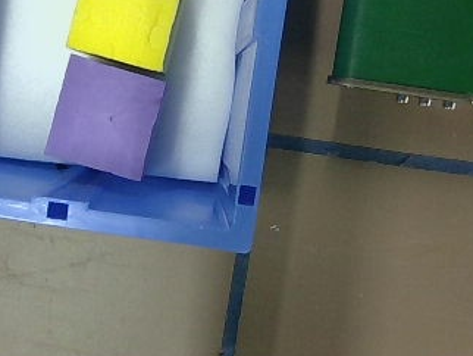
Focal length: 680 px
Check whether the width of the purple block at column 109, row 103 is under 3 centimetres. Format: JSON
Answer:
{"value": false}
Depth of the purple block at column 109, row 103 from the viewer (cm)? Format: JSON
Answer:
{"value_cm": 39.4}
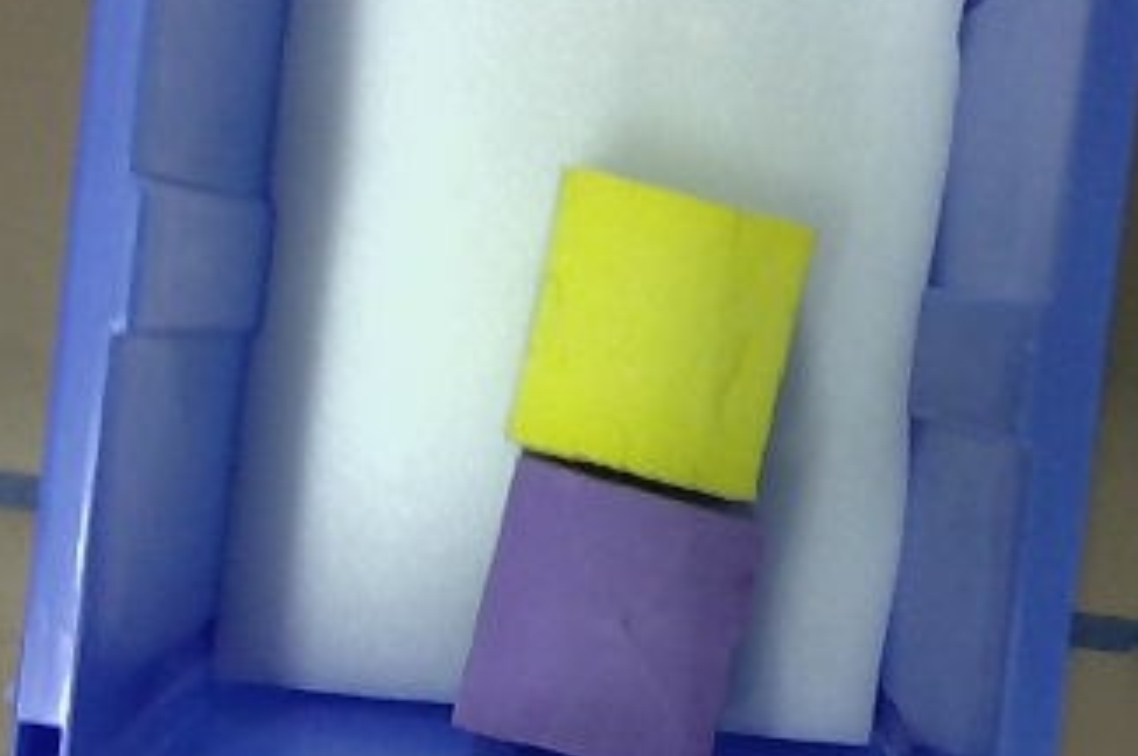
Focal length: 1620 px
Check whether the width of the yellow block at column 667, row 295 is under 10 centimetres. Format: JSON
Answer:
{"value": true}
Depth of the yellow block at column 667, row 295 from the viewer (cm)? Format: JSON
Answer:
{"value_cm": 36.4}
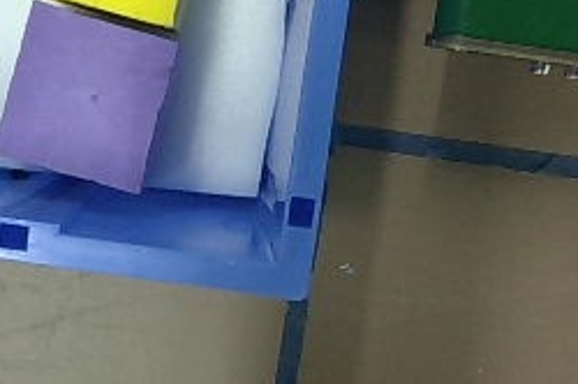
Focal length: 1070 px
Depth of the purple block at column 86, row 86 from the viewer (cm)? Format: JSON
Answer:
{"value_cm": 40.6}
